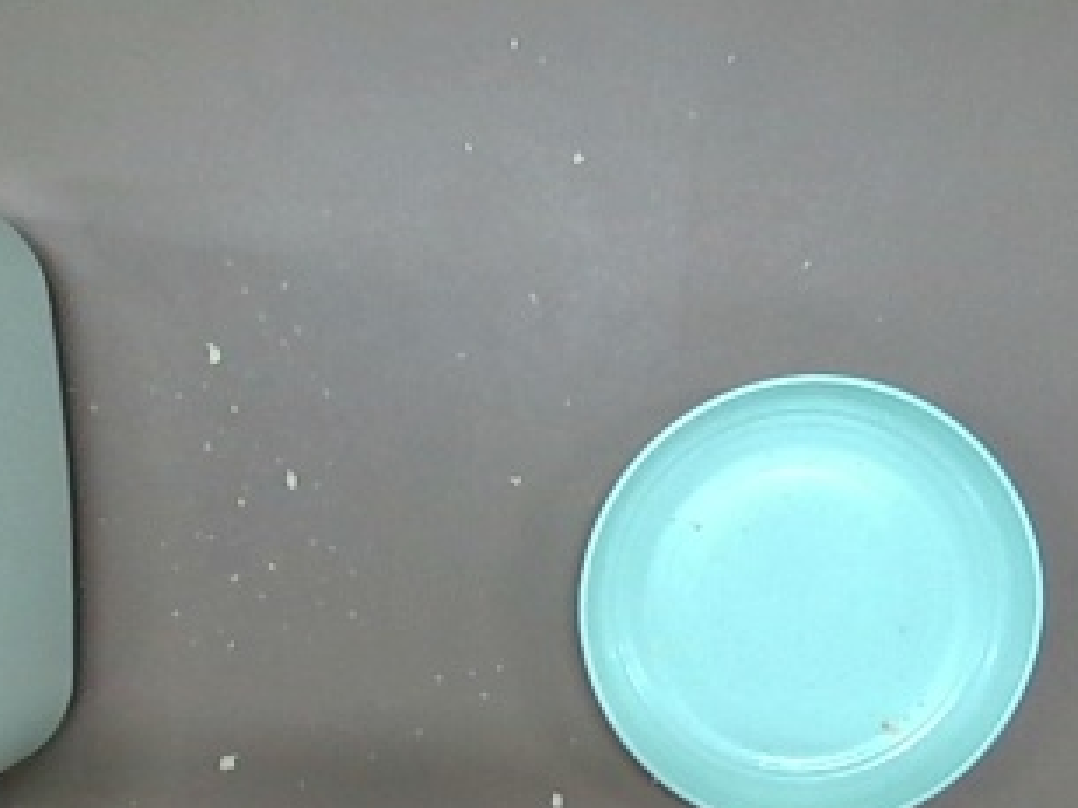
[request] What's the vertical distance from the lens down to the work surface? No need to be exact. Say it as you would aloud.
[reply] Six hundred five millimetres.
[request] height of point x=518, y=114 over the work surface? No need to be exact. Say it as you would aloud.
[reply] Zero millimetres.
